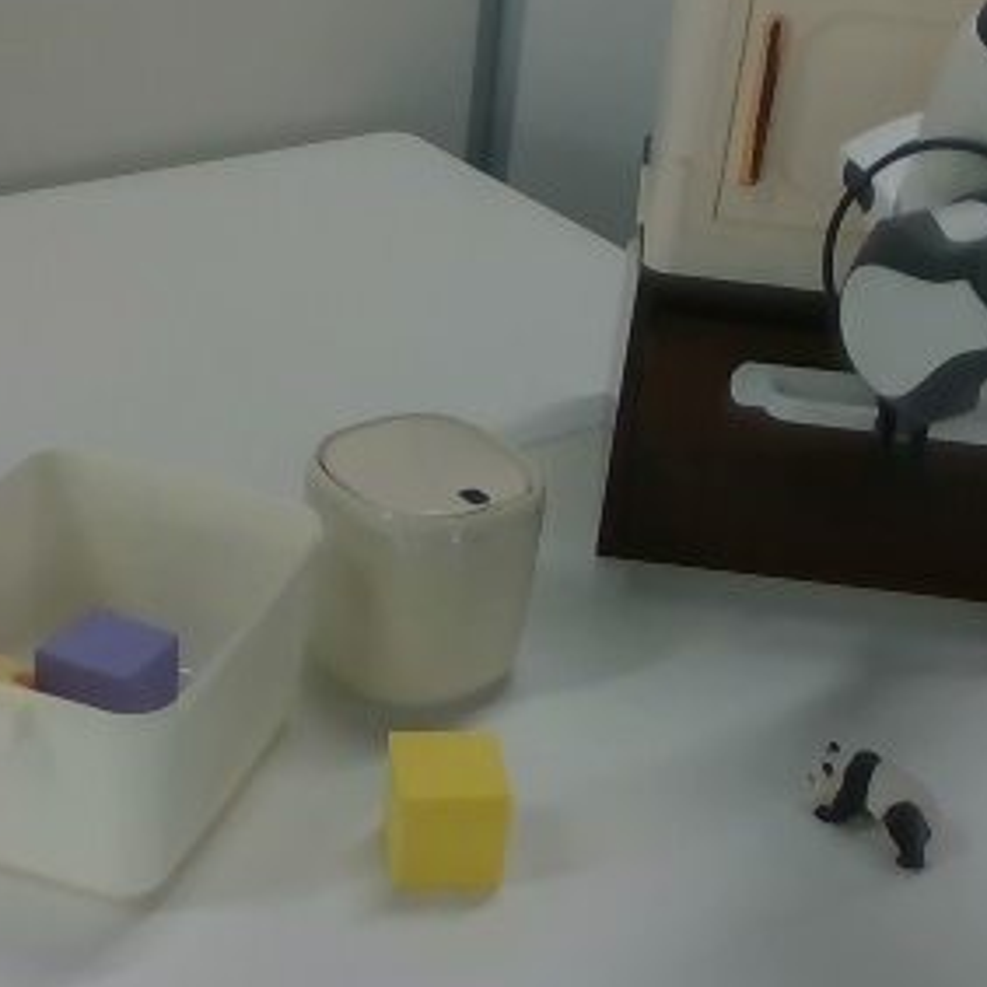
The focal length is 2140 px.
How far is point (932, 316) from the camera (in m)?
0.976
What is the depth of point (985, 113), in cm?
102.8
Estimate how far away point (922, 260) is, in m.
0.980
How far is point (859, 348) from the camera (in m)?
1.027
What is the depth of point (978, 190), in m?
1.065
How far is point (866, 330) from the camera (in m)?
1.016
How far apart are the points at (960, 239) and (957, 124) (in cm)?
9.8
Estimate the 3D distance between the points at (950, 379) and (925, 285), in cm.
4.6
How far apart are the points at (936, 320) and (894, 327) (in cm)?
2.7
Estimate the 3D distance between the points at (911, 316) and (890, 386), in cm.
4.4
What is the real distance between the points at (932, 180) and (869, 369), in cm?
12.8
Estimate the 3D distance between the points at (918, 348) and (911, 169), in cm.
17.3
